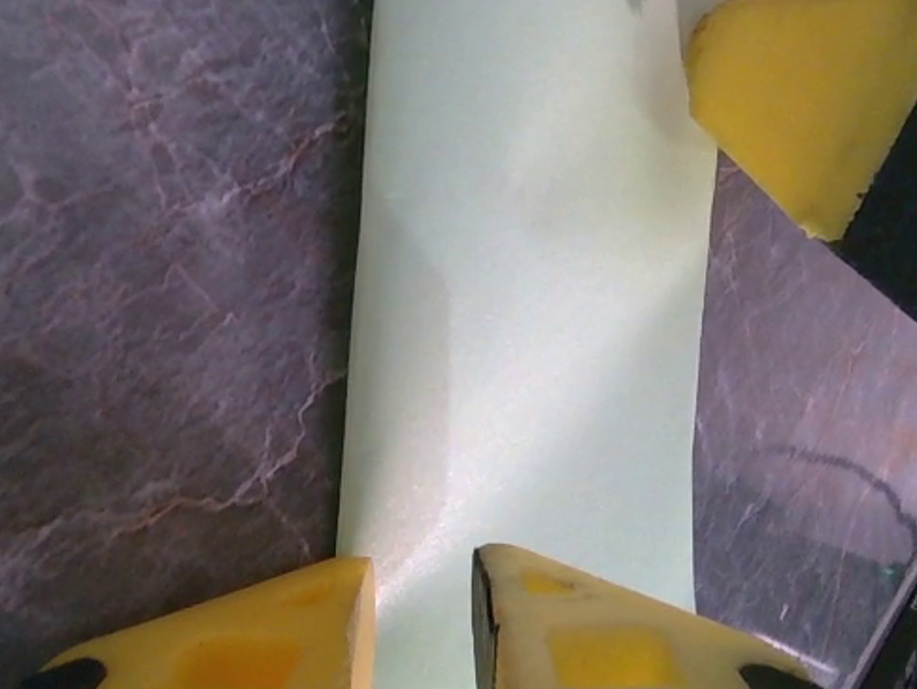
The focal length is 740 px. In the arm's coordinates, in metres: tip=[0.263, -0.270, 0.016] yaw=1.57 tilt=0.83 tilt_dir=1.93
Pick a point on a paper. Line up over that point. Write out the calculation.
Paper: pixel (538, 163)
Spot straight below the gripper: (378, 566)
Gap right in the picture ≈ 0.032 m
Gap up in the picture ≈ 0.052 m
Picture right, in the arm's axes = (cos(yaw), sin(yaw)) = (cos(1.57), sin(1.57)) = (0.001, 1.000)
Picture up, in the arm's axes = (-sin(yaw), cos(yaw)) = (-1.000, 0.001)
Move = gap right × picture right + gap up × picture up = 0.032 × (0.001, 1.000) + 0.052 × (-1.000, 0.001) = (-0.052, 0.032) m
Target = tip + move = (0.263, -0.270) + (-0.052, 0.032) = (0.211, -0.238) m
Length of the move = √((-0.052)² + 0.032²) = 0.061 m
Lined up to begin with (within 0.02 m)? 0.061 ≥ 0.02, so no
